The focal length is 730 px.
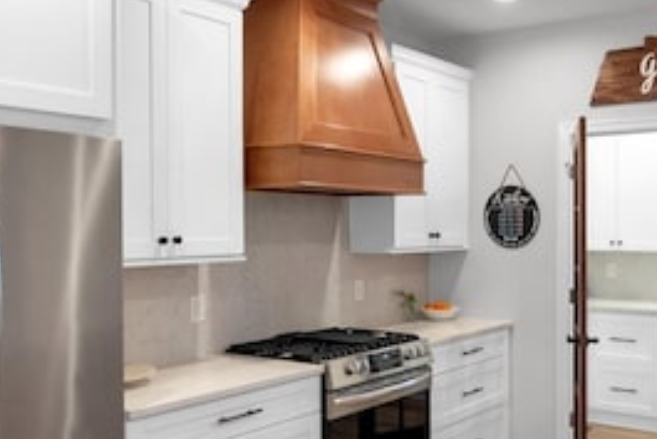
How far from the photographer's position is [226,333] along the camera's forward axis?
3.58 m

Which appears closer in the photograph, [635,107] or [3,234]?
[3,234]

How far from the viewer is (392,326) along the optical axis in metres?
4.43

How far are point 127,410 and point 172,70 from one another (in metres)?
1.31

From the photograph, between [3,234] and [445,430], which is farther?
[445,430]

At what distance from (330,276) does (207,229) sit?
1150 mm

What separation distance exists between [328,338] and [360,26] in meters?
1.55

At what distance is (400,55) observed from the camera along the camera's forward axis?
4.13m

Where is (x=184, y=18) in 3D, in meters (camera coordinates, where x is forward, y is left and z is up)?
(3.12, 0.53, 0.78)

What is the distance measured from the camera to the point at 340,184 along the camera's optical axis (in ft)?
11.3

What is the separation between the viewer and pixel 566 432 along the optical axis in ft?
13.6

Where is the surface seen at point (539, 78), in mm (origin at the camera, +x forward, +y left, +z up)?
(4360, -1292, 862)

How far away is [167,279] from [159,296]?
8 cm

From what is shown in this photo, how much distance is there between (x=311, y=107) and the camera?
131 inches

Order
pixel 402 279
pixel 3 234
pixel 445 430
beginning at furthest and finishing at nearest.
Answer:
1. pixel 402 279
2. pixel 445 430
3. pixel 3 234

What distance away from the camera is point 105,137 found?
8.36 feet

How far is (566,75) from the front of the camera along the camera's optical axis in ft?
13.9

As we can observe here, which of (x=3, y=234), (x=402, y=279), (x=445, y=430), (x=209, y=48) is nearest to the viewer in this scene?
(x=3, y=234)

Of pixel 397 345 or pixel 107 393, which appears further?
pixel 397 345

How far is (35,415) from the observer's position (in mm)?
2207

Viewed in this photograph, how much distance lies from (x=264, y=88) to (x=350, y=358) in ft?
4.14

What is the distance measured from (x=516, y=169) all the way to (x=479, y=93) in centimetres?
57

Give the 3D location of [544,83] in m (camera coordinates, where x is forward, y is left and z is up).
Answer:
(4.34, -1.32, 0.83)
